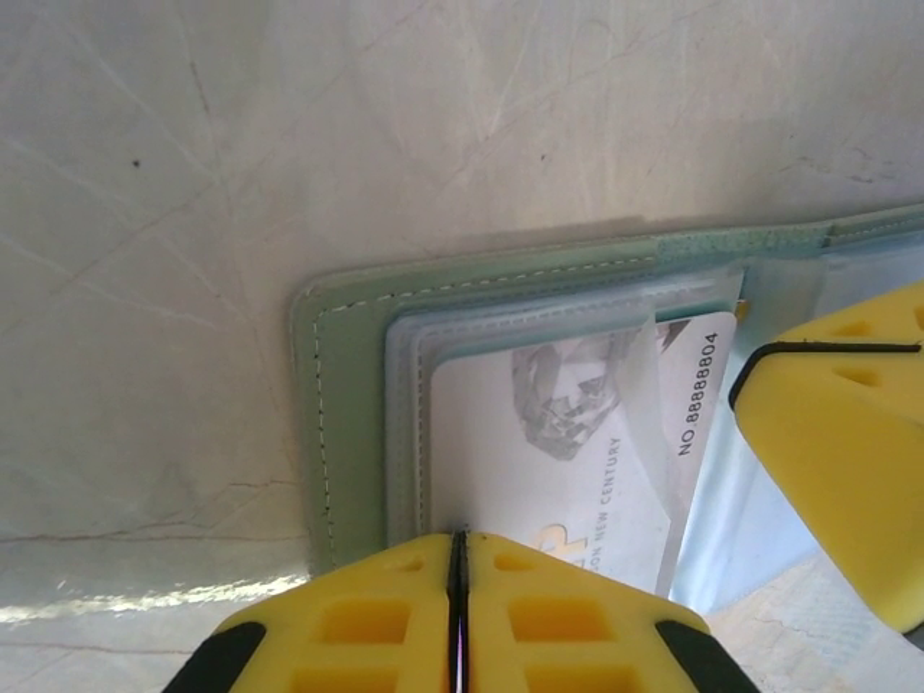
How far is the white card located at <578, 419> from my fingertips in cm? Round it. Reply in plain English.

3 cm from the fingertips.

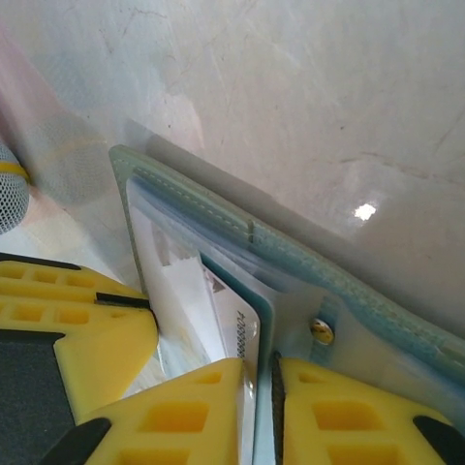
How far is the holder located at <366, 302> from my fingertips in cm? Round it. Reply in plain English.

4 cm from the fingertips.

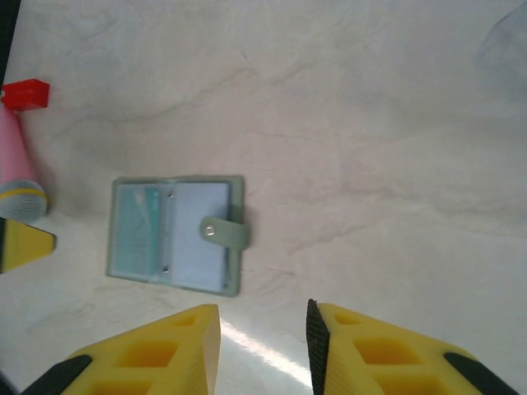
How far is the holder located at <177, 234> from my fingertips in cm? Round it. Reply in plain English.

22 cm from the fingertips.

